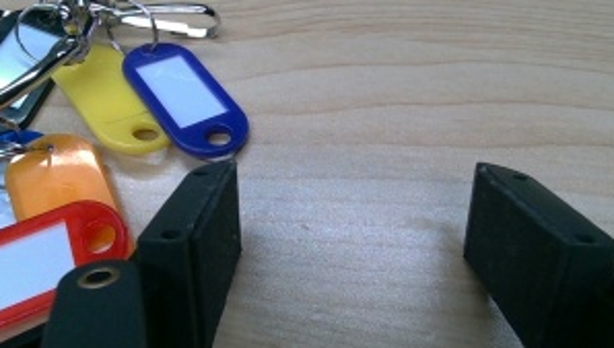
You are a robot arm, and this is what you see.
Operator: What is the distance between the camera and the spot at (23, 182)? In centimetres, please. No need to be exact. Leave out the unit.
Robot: 11
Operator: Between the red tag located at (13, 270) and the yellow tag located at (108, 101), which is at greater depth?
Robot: yellow tag
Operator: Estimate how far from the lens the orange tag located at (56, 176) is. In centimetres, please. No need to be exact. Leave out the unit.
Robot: 11
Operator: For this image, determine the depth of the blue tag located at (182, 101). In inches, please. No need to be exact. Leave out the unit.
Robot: 5
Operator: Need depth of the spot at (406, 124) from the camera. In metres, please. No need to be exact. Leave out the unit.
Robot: 0.13
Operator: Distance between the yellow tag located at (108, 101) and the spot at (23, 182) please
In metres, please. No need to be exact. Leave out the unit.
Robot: 0.03
